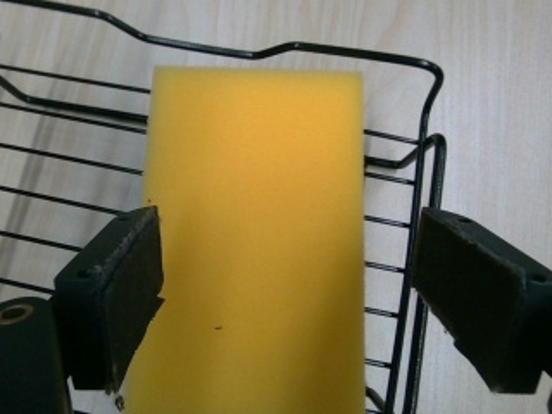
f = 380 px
**Question:** How far away from the viewer does the yellow sponge at (256,156) sit?
**Answer:** 116 mm.

**Question:** What's the depth to the point at (130,137)?
**Answer:** 185 mm.

**Question:** The point at (87,269) or the point at (7,273), farther from camera?
**Answer:** The point at (7,273).

**Question:** Estimate the distance between the camera and the point at (4,81).
**Answer:** 169 mm.

**Question:** Please verify whether the lens is less than 60 mm from the point at (164,330). (yes/no)
**Answer:** No.

**Question:** The point at (171,347) is how far from the camera?
**Answer:** 105 mm.

**Question:** Quick check: how far is the point at (87,269) from the yellow sponge at (256,156)?
**Answer:** 64 mm.

